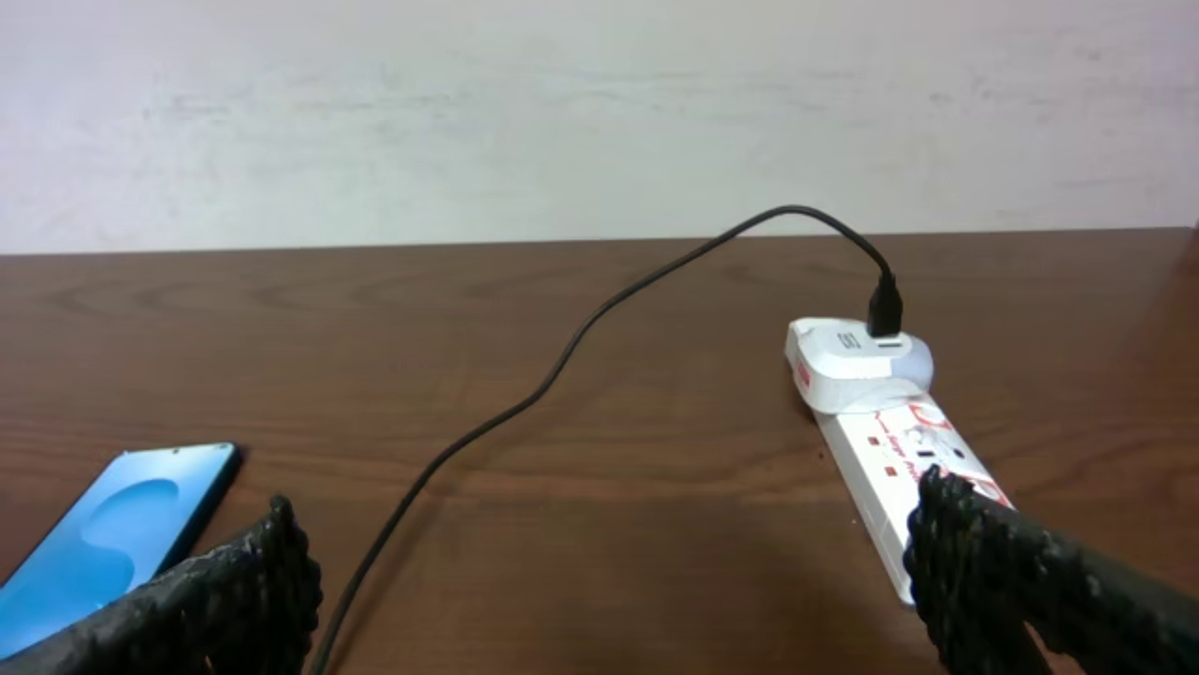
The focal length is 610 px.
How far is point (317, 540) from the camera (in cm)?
30.7
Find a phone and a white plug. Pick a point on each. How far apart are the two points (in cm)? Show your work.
Phone: pixel (126, 533), depth ≈ 30.5 cm
White plug: pixel (858, 374), depth ≈ 32.2 cm
Offset in the image plane ≈ 38.6 cm
Depth offset = 32.2 - 30.5 = 1.7 cm
Distance = √(offset in the image plane² + depth offset²) = √(38.6² + 1.7²) = 38.6 cm
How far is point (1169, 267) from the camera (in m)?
0.532
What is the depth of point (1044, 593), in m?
0.067
